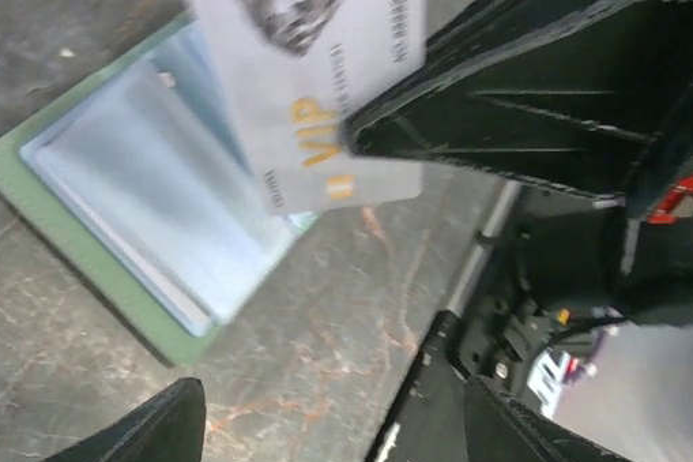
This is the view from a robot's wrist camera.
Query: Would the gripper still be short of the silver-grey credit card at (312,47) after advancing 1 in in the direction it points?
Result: yep
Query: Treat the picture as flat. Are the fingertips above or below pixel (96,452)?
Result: above
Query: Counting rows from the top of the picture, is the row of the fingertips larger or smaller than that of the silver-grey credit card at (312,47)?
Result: larger
